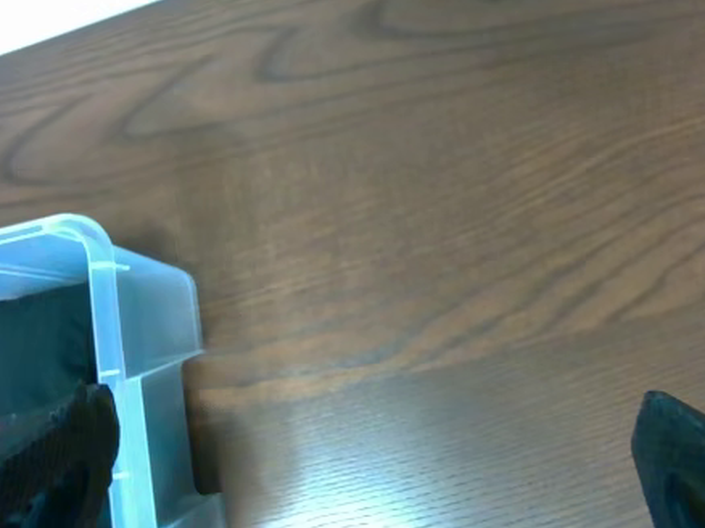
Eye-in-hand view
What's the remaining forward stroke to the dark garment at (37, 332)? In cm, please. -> 23 centimetres ahead.
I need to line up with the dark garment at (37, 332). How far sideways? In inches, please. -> Close to 9 inches left.
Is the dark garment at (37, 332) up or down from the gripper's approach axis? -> The gripper should go down.
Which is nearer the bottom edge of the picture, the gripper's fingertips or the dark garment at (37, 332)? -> The gripper's fingertips are closer to the bottom edge than the dark garment at (37, 332).
